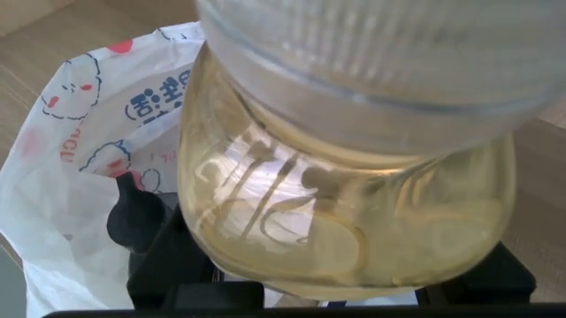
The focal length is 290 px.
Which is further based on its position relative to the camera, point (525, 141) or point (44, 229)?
point (525, 141)

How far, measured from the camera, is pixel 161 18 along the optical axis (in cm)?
47.8

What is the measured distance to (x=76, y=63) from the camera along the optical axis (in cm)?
26.6

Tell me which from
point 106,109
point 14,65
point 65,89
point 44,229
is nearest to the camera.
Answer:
point 44,229

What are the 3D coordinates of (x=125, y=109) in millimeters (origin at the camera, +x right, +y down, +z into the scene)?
(-169, -54, 308)

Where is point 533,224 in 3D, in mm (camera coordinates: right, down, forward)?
(251, 66, 287)

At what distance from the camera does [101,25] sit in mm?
466

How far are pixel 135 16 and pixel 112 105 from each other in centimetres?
26.9

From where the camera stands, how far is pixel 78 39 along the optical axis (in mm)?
447

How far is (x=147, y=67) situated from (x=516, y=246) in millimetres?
413

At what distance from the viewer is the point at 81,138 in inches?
11.21

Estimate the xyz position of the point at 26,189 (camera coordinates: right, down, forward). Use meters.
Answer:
(-0.190, 0.022, 0.211)

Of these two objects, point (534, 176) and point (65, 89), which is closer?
point (65, 89)

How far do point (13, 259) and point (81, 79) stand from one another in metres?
0.180

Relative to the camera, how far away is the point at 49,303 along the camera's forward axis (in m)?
0.209

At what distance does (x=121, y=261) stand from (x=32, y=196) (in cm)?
9.1

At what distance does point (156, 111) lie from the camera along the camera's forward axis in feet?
1.061

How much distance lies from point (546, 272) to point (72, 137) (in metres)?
0.461

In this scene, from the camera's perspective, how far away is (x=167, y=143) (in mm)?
322

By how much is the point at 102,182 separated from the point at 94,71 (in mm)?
107

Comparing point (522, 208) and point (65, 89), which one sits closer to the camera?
point (65, 89)

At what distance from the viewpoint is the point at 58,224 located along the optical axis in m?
0.253

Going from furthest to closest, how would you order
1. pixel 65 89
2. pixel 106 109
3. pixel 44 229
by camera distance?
pixel 106 109 > pixel 65 89 > pixel 44 229
